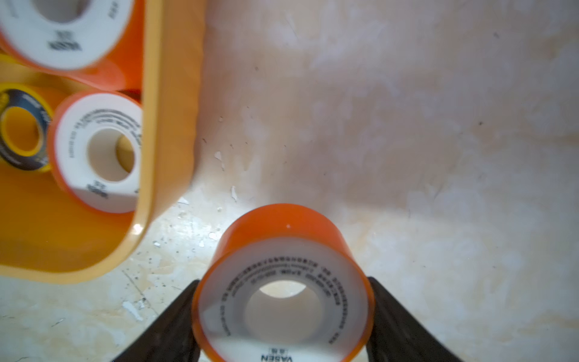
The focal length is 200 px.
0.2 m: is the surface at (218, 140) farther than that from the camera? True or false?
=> false
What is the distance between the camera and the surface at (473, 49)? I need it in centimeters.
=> around 12.9 cm
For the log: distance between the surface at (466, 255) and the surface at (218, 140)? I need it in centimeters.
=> around 19.9 cm
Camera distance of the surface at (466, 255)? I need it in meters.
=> around 0.152 m
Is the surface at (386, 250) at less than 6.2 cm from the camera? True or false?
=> false
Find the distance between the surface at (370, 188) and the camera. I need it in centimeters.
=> around 14.6 cm
